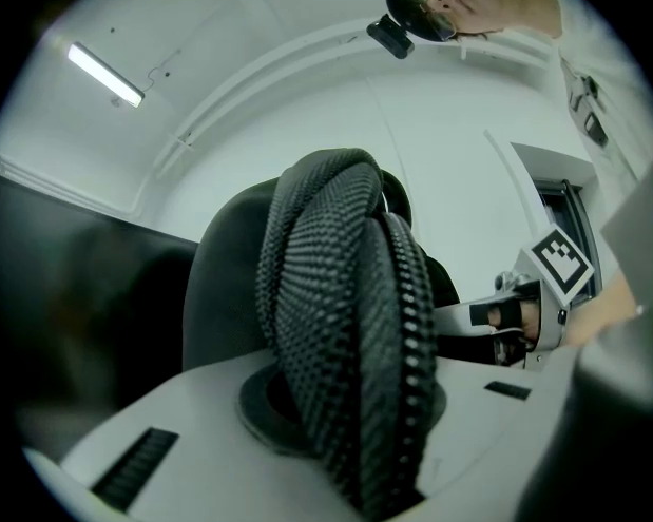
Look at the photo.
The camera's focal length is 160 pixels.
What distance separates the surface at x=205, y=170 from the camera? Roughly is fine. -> 133 cm.
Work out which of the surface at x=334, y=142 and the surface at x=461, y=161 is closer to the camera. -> The surface at x=461, y=161.
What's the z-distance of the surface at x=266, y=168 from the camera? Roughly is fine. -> 91 cm.
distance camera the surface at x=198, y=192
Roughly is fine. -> 124 cm.
